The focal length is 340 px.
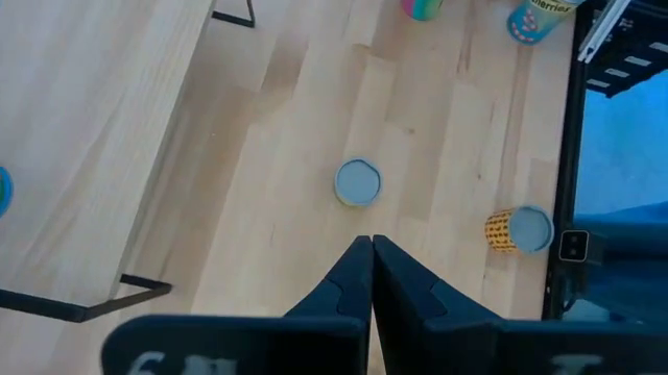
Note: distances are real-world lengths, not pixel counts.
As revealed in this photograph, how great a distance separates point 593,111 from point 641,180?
0.361 m

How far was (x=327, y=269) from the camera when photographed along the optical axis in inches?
18.19

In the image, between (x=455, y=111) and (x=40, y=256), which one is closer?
(x=40, y=256)

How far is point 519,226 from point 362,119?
26.3cm

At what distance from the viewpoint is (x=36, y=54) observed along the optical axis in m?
0.325

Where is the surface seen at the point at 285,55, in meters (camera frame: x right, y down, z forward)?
(-0.078, -0.207, 0.514)

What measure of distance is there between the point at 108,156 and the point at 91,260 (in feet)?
0.316

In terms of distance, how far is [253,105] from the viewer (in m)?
0.494

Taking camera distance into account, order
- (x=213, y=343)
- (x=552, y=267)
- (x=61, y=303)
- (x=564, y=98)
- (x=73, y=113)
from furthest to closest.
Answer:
(x=564, y=98) > (x=552, y=267) > (x=73, y=113) > (x=61, y=303) > (x=213, y=343)

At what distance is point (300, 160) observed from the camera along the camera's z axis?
486 millimetres

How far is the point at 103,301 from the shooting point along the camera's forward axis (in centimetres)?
29.3

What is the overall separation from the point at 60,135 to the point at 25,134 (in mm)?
29

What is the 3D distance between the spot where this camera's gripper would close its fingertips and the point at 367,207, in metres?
0.375

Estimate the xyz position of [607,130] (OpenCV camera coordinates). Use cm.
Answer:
(121.1, -27.0, 149.3)

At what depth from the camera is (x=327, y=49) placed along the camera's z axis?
52.2 centimetres

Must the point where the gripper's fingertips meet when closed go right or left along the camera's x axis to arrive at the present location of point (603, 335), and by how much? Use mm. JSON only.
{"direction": "right", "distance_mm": 18}

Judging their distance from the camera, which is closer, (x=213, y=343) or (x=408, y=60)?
(x=213, y=343)

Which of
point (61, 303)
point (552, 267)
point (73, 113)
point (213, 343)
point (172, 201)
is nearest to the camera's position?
point (213, 343)

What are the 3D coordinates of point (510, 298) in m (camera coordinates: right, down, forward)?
(0.249, 0.154, 0.480)

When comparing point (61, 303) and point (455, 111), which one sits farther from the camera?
point (455, 111)

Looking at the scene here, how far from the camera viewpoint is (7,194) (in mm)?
296

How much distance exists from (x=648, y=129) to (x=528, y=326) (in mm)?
2052

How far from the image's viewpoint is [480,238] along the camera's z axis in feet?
1.614

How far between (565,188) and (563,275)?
0.133 metres

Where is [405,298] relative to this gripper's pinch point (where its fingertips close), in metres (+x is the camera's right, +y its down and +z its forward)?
(0.004, 0.002, -0.042)

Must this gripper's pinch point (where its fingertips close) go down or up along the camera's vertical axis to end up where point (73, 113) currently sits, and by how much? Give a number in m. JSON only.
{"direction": "up", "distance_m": 0.094}

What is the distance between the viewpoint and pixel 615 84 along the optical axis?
0.727 meters
